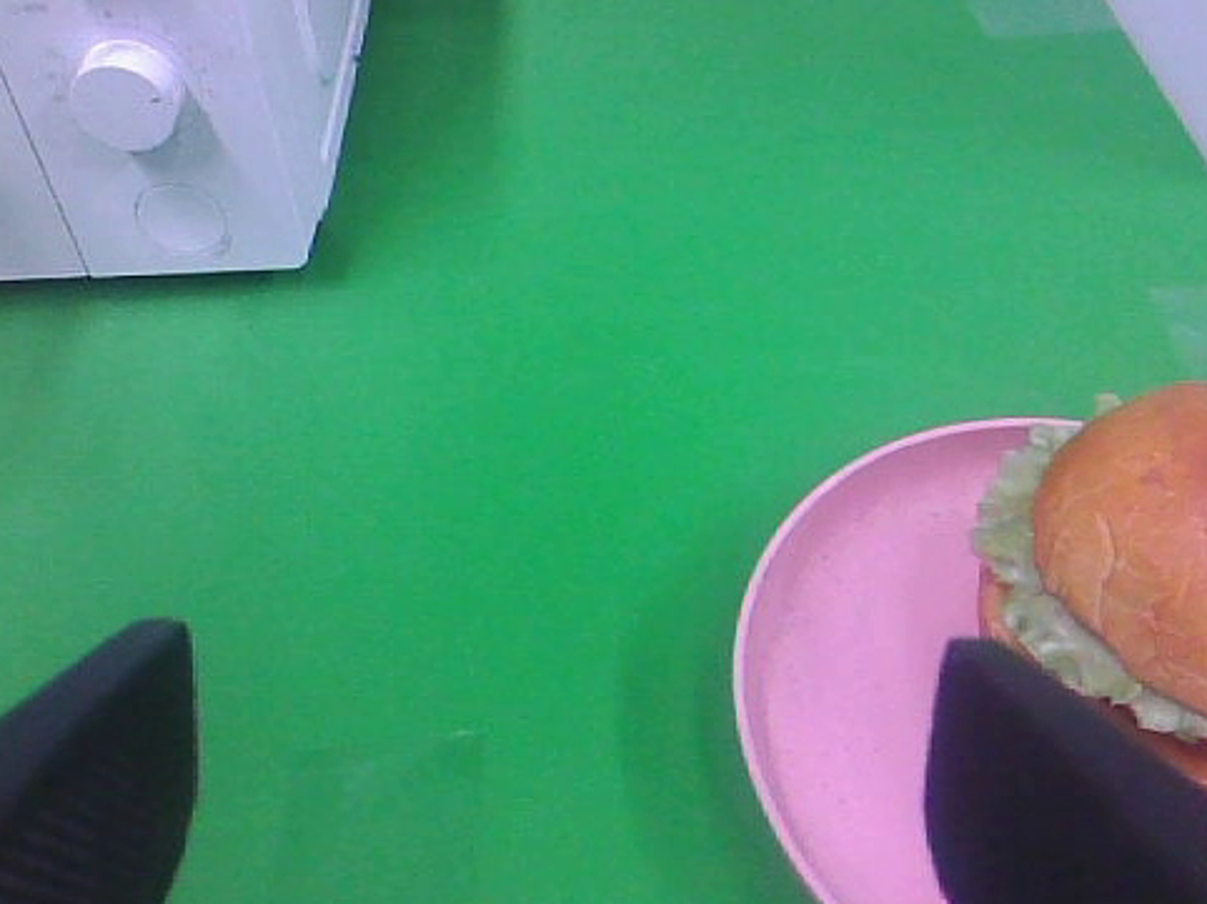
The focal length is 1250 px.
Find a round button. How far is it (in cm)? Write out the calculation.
Pixel: (126, 96)
Edges: (105, 140), (151, 48)
Size in the image = √((151 − 105)² + (140 − 48)²) = 103 px
Actual size ≈ 3.7 cm
Distance = focal length × actual size ÷ size in the image = 1250 × 3.7 ÷ 103 = 44.9 cm
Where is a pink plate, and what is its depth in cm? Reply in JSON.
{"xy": [860, 597], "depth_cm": 40.4}
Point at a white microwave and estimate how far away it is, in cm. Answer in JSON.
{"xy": [63, 53], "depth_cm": 44.2}
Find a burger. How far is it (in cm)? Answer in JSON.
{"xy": [1178, 542], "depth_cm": 28.9}
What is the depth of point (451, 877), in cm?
35.4
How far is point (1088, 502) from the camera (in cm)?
30.4
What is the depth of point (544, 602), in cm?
41.4
